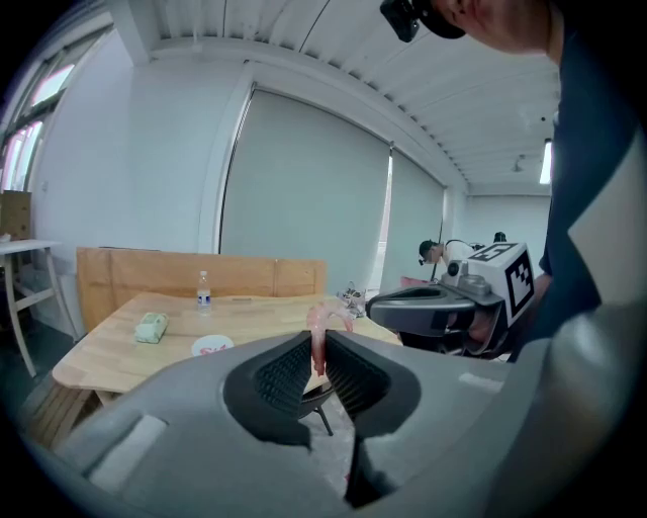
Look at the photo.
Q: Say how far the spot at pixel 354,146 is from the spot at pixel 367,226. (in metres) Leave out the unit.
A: 0.98
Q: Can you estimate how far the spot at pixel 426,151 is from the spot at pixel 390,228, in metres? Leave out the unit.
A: 1.59
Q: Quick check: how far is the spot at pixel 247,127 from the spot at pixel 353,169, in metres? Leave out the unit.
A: 1.16
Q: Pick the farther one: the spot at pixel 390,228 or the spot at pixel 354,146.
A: spot at pixel 390,228
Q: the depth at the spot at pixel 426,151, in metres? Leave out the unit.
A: 1.98
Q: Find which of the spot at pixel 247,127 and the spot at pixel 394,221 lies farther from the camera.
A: spot at pixel 394,221
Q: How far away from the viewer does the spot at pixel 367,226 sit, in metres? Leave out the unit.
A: 1.80
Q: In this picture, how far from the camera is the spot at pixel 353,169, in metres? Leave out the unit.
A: 1.59
